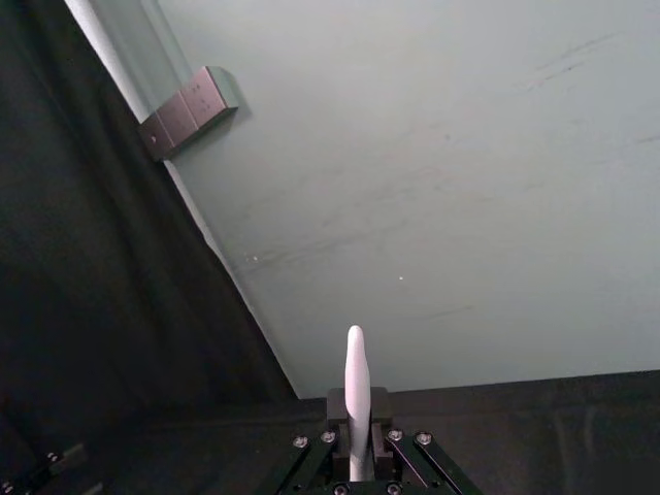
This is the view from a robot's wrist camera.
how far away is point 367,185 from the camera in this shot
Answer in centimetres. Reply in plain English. Maybe 75.3 cm.
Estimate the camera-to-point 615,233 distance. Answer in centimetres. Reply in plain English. Approximately 59.7 cm.
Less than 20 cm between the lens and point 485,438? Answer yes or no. No
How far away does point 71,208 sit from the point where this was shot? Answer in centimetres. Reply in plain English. Maybe 85.1 cm.
